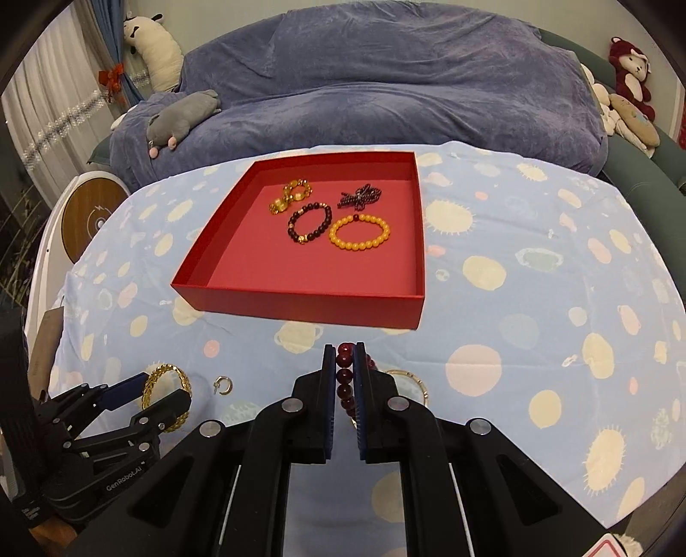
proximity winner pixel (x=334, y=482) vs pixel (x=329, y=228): Pixel (x=334, y=482).
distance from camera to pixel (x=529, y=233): 27.0 cm.
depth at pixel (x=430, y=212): 30.9 cm.
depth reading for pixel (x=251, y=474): 4.6 cm.
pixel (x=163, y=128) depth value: 82.0 cm.
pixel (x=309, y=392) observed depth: 8.2 cm.
